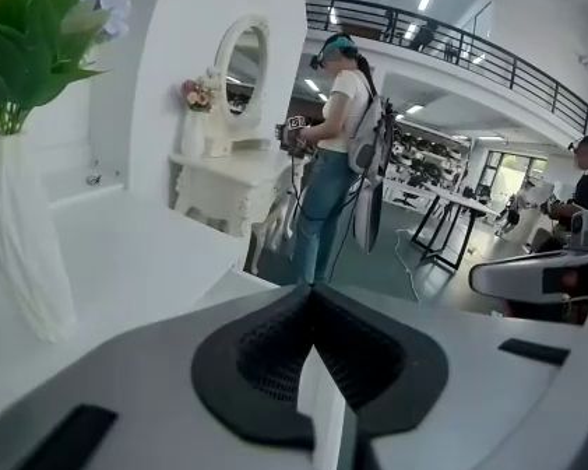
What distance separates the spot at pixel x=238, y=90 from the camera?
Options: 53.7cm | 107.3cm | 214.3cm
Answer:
107.3cm
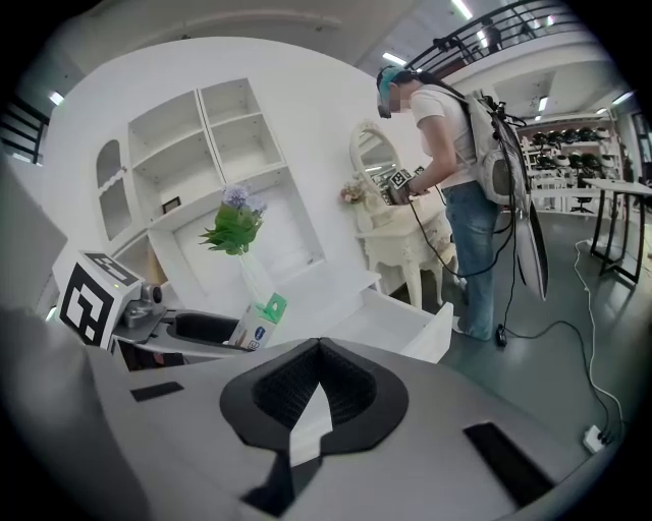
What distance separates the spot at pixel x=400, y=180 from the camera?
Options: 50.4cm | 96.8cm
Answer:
50.4cm
